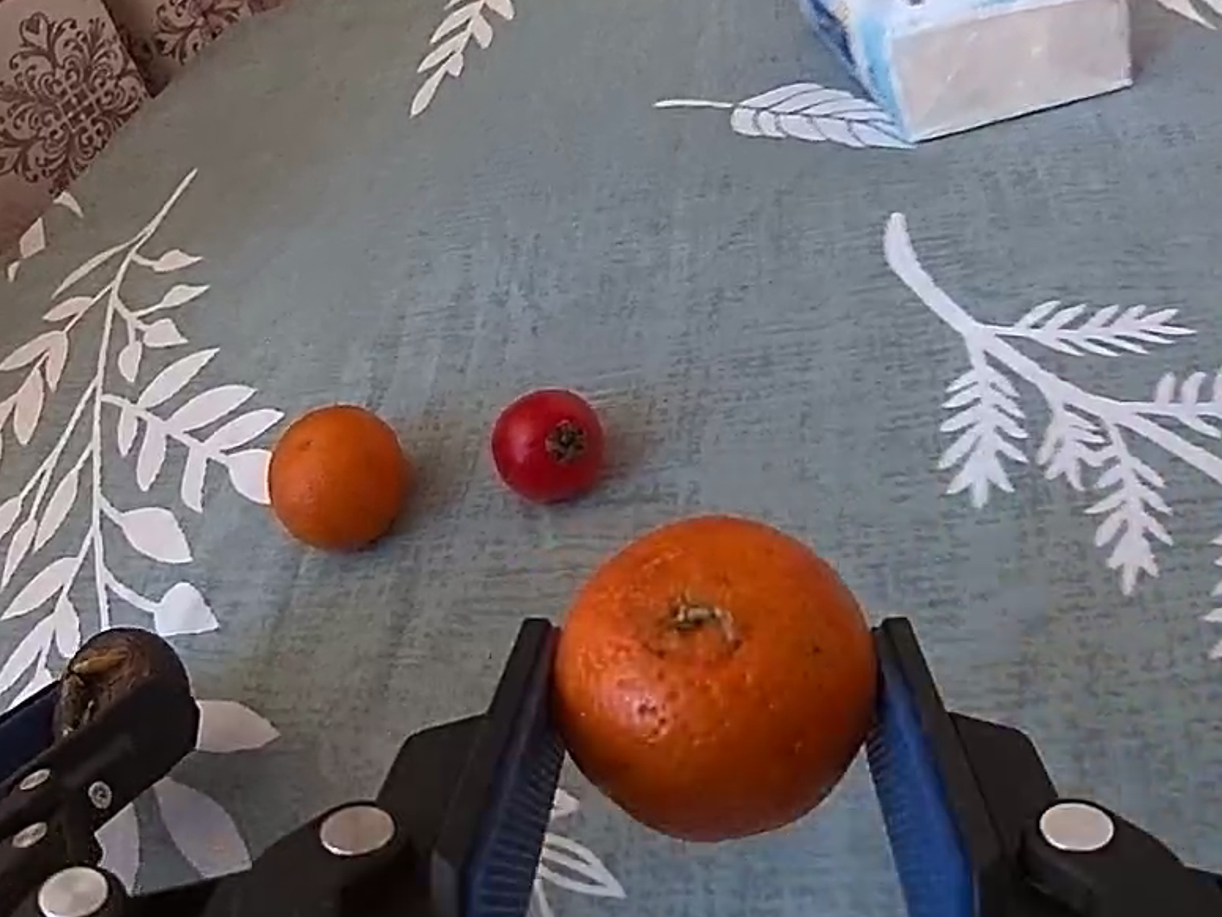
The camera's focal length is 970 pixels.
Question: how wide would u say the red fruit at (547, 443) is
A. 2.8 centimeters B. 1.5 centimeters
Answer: A

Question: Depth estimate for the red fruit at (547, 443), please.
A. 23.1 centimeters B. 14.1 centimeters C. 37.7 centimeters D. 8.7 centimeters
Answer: A

